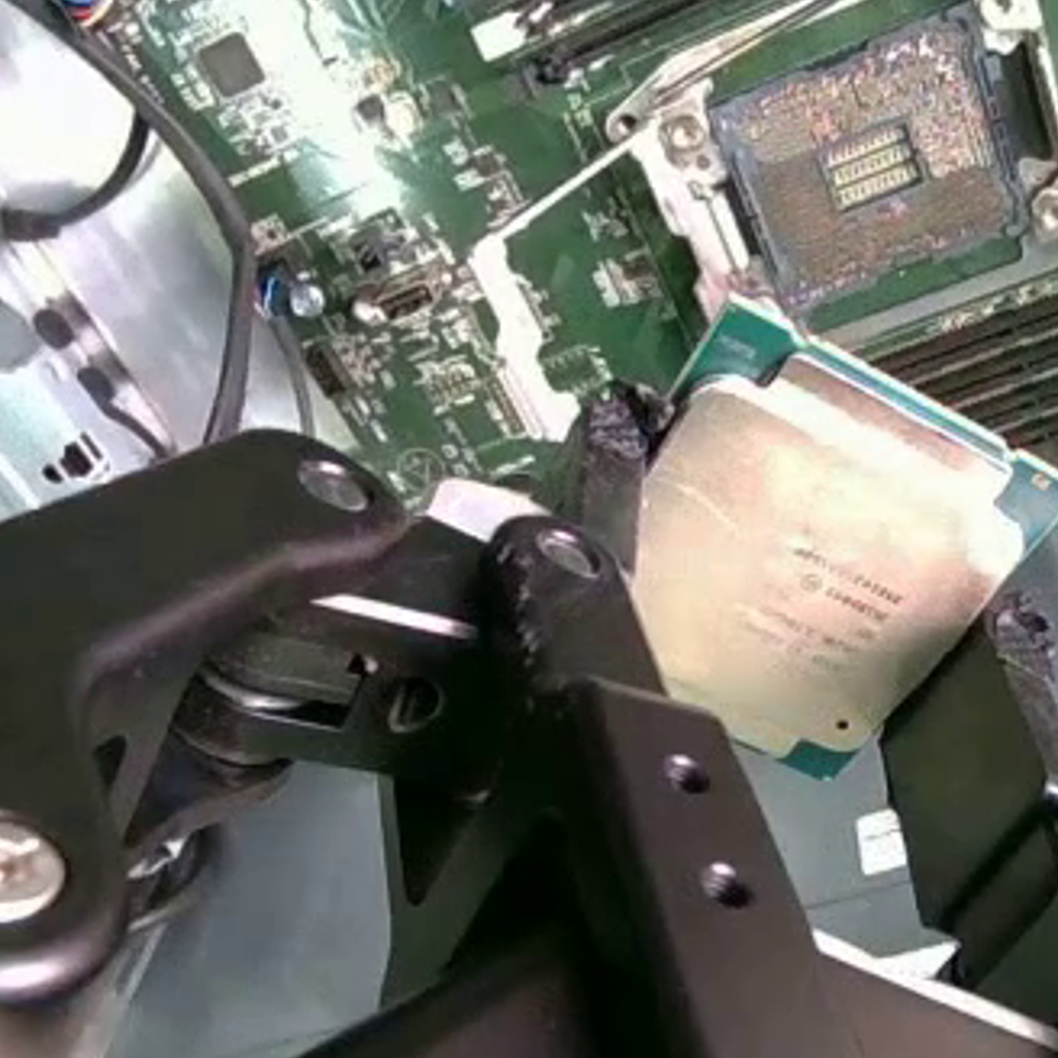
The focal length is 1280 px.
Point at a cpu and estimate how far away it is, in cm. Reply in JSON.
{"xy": [824, 569], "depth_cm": 14.6}
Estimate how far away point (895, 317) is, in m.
0.30
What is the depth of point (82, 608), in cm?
7.9
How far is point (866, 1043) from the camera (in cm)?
8.3
